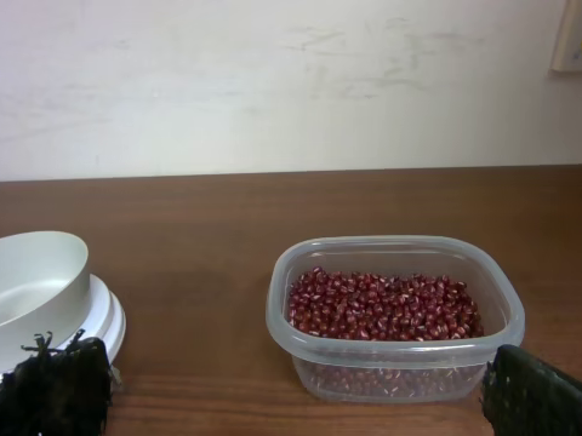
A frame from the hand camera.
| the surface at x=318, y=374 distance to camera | 0.253 meters |
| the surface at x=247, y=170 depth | 0.633 meters |
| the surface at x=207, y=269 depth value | 0.419 meters |
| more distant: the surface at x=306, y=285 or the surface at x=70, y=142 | The surface at x=70, y=142 |
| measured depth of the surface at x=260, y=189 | 0.579 meters |
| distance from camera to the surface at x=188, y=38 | 0.542 meters |
